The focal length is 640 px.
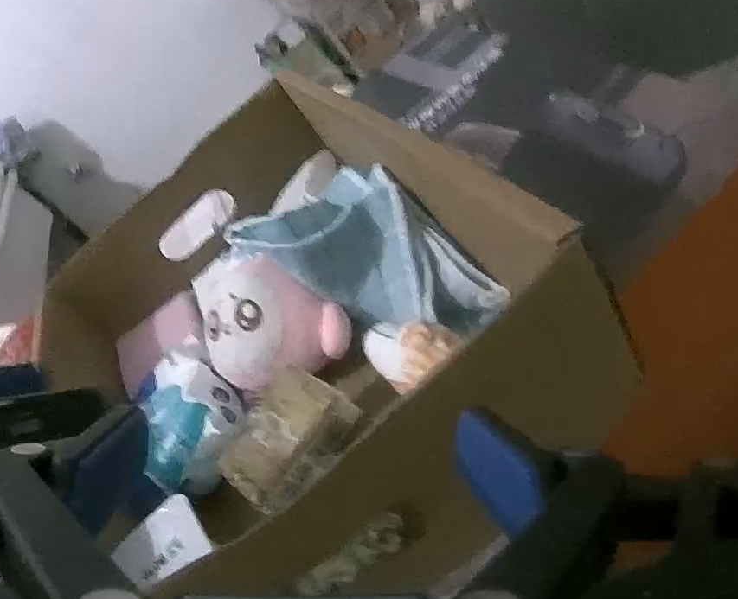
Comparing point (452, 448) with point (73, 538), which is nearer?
point (73, 538)

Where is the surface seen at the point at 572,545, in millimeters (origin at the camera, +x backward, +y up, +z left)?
(-69, -29, -24)

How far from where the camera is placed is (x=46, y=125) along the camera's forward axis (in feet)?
6.114

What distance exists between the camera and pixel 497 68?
640 millimetres

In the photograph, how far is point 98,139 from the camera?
6.386 feet

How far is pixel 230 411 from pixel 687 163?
1.153ft

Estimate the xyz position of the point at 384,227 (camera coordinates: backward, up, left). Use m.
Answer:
(-0.348, 0.039, -0.009)

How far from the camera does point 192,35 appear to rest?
1.894m

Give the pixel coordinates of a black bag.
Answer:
(594, 155)

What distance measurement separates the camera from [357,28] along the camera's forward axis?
172.9 cm

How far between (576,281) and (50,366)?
364 millimetres

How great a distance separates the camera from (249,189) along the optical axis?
20.52 inches

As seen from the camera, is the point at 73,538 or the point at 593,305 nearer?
the point at 73,538

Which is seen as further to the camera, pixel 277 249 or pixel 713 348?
pixel 713 348

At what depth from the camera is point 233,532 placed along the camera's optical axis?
0.343 metres

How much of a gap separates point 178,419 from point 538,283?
0.244m

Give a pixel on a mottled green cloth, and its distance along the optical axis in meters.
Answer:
(359,544), 0.227 meters

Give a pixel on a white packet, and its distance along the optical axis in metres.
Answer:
[161, 544], 0.291 metres

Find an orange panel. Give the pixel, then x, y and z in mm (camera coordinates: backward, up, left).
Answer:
(714,293), at (-429, 3, -257)

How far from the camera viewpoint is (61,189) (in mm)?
1979

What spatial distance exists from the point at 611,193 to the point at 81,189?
1.963 meters
